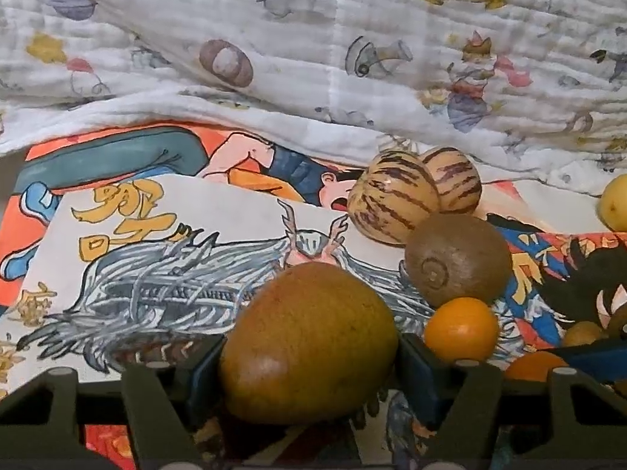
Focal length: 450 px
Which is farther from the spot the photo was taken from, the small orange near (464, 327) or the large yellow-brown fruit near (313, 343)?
small orange
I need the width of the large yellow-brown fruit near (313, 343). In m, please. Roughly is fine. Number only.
0.05
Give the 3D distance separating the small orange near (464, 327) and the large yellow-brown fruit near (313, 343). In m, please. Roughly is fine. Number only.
0.08
